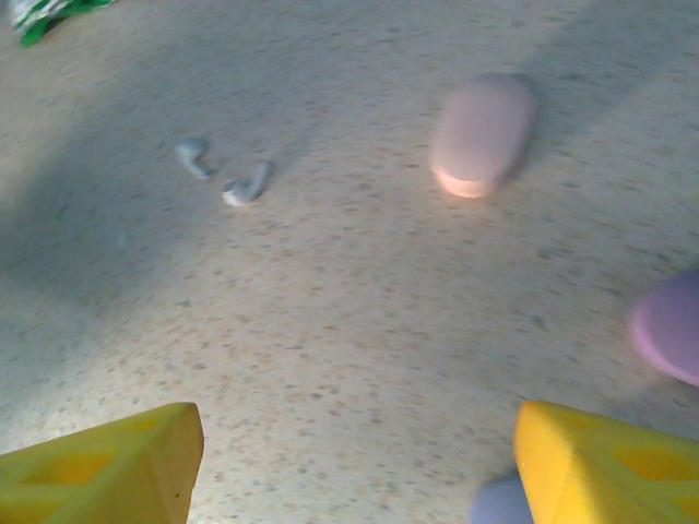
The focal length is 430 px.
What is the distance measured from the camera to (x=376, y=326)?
0.697 ft

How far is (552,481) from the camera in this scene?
0.254 feet

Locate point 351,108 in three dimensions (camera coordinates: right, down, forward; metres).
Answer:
(0.000, -0.094, 0.254)

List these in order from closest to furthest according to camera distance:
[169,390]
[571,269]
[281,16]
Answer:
1. [571,269]
2. [169,390]
3. [281,16]

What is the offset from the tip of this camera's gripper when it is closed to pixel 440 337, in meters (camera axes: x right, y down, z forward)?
(0.041, -0.001, 0.109)

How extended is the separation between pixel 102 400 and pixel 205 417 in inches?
2.85

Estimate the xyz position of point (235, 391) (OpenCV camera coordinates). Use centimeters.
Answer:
(-6.1, 6.6, 22.5)

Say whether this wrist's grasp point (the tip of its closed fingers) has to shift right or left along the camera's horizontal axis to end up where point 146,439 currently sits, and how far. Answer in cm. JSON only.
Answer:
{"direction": "left", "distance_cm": 3.7}

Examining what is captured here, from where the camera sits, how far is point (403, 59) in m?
0.253

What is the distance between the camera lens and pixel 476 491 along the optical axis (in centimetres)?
18.0

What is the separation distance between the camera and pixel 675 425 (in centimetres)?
16.6

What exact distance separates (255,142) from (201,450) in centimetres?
21.1

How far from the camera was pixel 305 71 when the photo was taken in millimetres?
272

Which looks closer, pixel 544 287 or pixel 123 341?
pixel 544 287

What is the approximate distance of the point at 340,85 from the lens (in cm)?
26.1

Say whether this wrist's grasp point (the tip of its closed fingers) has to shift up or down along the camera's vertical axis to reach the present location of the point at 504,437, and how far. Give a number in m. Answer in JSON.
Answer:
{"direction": "down", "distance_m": 0.039}

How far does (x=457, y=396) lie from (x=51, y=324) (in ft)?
0.845

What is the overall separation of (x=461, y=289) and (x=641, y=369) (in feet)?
0.263

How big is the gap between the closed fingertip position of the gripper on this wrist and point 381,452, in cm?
11.5

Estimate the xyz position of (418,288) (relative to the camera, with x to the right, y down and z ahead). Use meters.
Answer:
(0.033, 0.011, 0.212)

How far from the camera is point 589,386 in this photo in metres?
0.178

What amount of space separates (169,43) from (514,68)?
0.250m

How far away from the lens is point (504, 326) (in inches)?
7.68

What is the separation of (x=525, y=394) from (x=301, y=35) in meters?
0.255

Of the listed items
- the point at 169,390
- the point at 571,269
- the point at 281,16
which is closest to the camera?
the point at 571,269

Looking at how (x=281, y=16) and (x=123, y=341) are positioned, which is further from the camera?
(x=281, y=16)

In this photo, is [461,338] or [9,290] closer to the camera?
[461,338]
